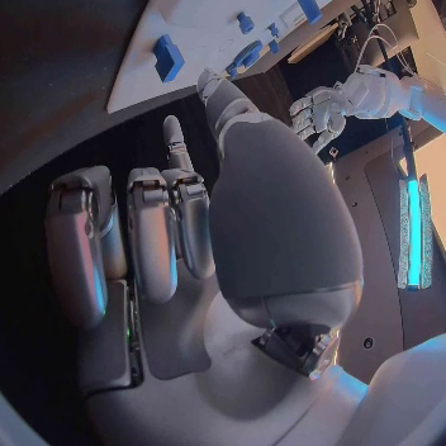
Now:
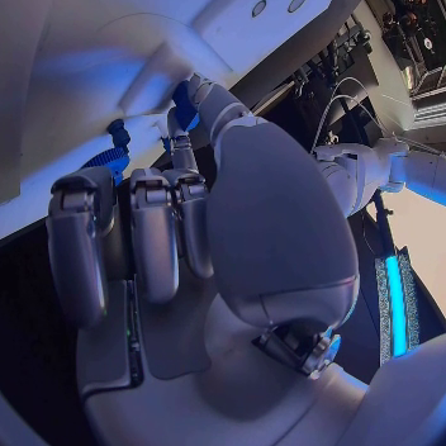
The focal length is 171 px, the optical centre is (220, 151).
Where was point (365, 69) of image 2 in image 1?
[406, 21]
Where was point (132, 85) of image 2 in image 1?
[289, 8]
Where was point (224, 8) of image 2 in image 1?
out of view
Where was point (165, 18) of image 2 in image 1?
out of view
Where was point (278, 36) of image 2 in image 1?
out of view
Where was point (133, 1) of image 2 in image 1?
out of view
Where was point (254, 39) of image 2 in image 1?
out of view
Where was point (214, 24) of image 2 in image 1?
out of view
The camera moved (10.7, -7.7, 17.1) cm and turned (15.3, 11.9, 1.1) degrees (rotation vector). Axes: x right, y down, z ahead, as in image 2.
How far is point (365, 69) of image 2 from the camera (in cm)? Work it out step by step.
Match in image 1: (406, 21)
Lens distortion: too large to triangulate
Depth: about 101.4 cm
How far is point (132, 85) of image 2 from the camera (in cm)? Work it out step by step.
Match in image 1: (289, 8)
Lens distortion: too large to triangulate
Depth: about 9.7 cm
